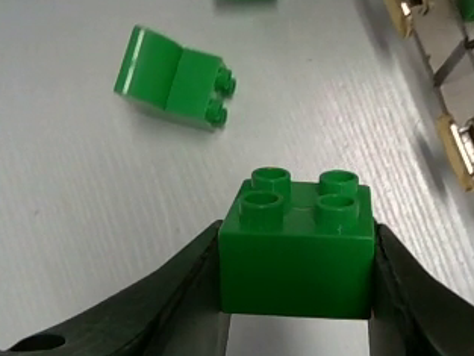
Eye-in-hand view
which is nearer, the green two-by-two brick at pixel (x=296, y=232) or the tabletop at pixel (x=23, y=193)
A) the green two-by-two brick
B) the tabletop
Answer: A)
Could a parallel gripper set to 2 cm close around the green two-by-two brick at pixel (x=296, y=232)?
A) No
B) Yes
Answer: A)
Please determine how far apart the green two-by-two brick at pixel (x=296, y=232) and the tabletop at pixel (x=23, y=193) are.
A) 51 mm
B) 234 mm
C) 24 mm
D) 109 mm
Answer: B)
